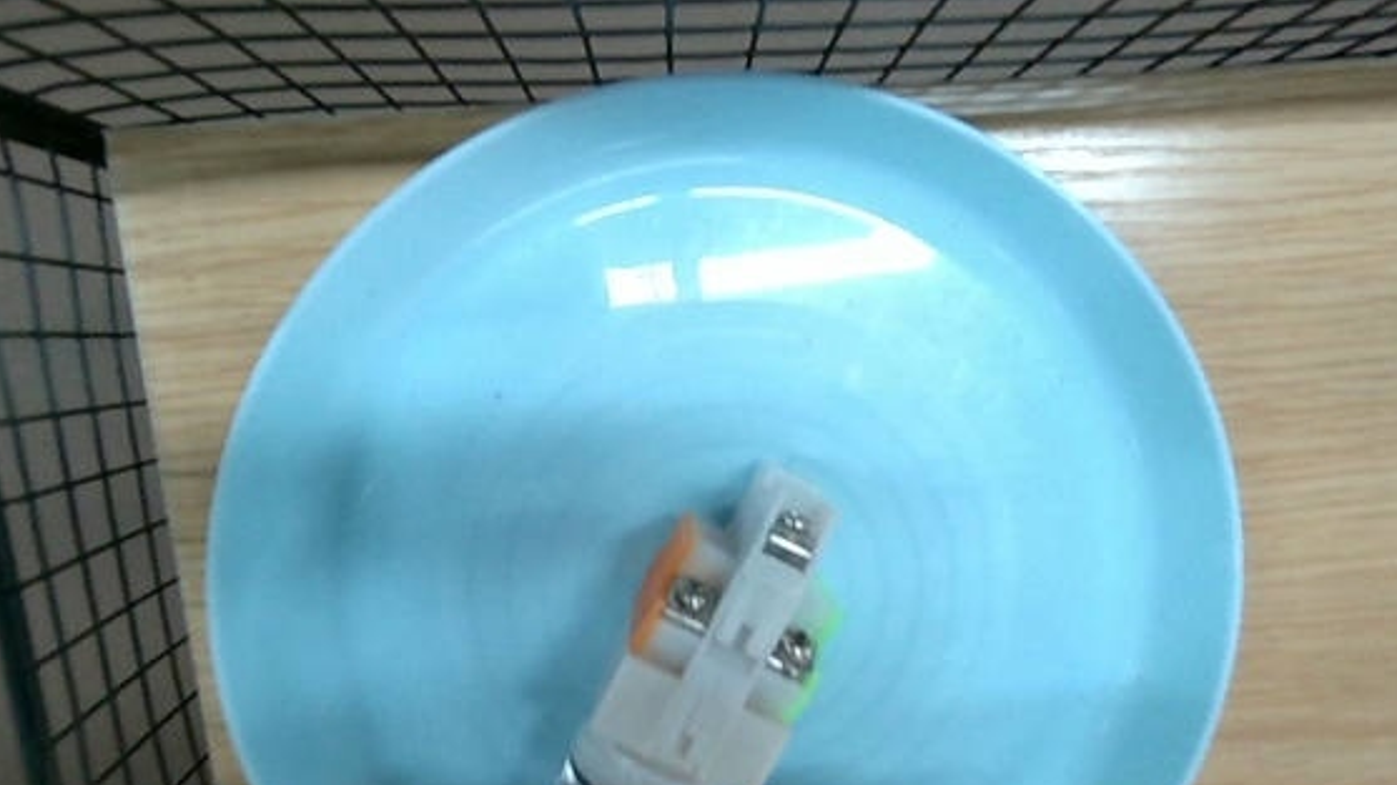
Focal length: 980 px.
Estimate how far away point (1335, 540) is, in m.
0.200
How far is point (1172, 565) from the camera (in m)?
0.189
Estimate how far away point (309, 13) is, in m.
0.139
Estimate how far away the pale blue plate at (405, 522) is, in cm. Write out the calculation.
True span ≈ 18.5 cm
Opposite edges: (209, 576), (1242, 576)
Span in pixels = 1242 - 209 = 1033 px
Depth = focal length × true span / span in pixels = 980 × 18.5 / 1033 = 17.6 cm
